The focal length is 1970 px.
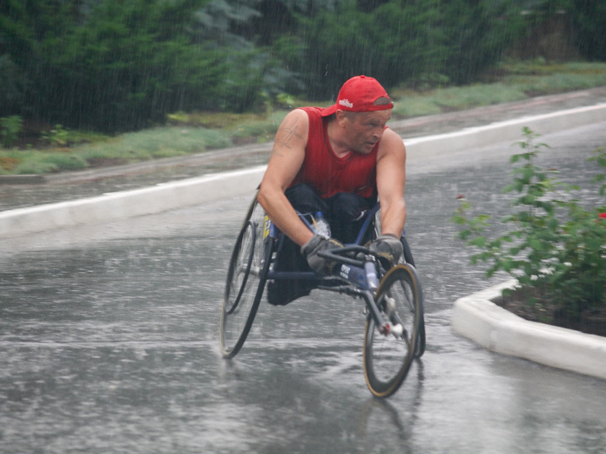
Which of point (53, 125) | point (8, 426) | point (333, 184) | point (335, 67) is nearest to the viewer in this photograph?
point (8, 426)

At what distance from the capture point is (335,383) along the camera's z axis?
9758 mm

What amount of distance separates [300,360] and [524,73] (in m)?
36.3

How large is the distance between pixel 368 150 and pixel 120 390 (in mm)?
1895

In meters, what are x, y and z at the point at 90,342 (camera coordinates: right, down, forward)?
(-1.22, 0.67, 11.28)

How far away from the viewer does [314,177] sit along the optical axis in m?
10.5

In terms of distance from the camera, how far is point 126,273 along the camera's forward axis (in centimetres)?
1508

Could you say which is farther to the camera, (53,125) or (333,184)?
(53,125)

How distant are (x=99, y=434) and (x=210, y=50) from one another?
25.1 meters

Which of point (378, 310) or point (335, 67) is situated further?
point (335, 67)

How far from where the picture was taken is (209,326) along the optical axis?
1213cm

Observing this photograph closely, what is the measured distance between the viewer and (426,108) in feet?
113

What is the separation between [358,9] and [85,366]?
29.2 metres

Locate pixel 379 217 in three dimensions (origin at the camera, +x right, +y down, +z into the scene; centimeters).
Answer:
(42, -5, 1097)

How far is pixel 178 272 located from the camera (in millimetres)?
15156

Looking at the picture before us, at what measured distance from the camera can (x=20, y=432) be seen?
331 inches

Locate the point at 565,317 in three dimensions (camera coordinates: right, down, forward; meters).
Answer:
(1.48, 0.51, 11.08)

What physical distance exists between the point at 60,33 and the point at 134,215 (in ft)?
30.7

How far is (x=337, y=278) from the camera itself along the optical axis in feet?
32.6

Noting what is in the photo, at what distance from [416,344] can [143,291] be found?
5.45 metres

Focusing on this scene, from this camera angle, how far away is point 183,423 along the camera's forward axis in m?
8.61

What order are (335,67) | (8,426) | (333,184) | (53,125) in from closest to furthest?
(8,426) → (333,184) → (53,125) → (335,67)
